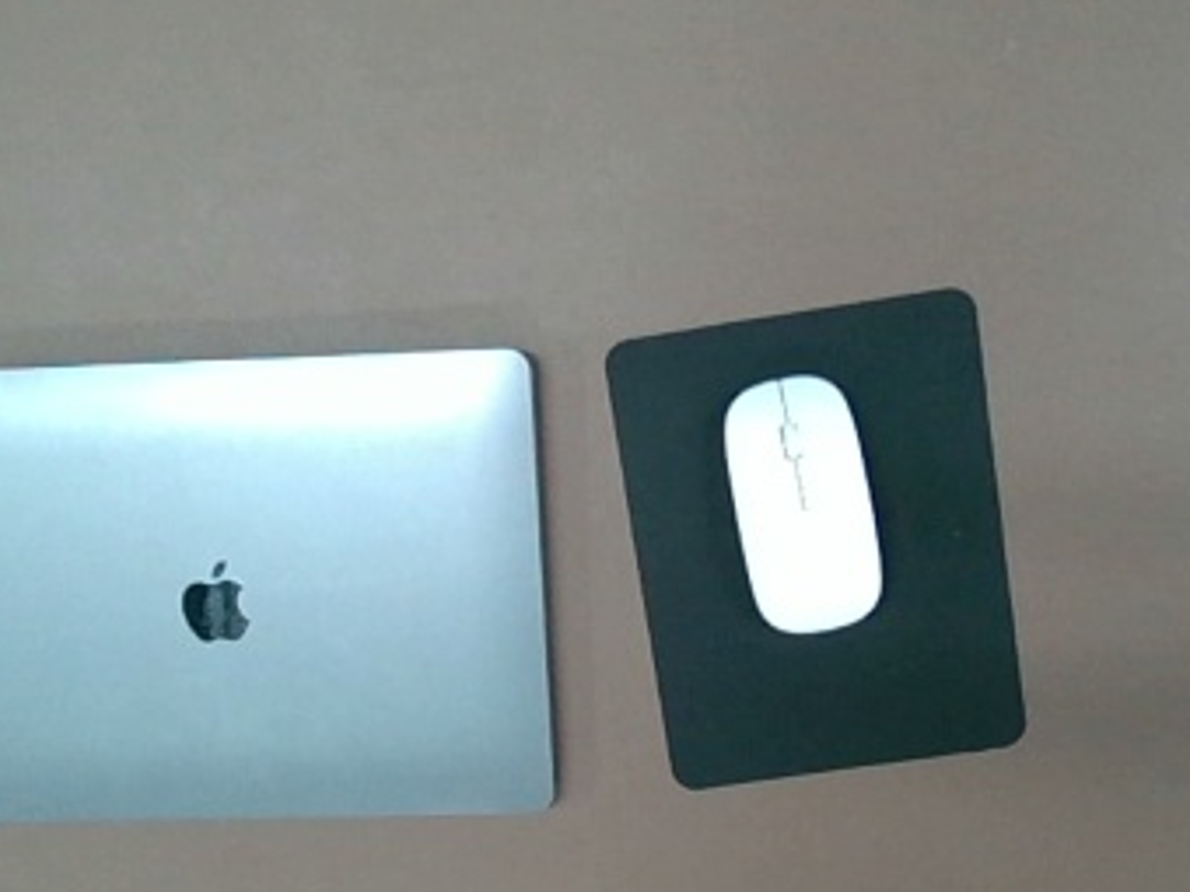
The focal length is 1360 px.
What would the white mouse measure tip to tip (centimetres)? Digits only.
11.4
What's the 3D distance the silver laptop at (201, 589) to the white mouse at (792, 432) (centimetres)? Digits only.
27.7
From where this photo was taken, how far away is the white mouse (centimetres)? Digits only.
58.3
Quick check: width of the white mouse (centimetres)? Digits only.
5.9
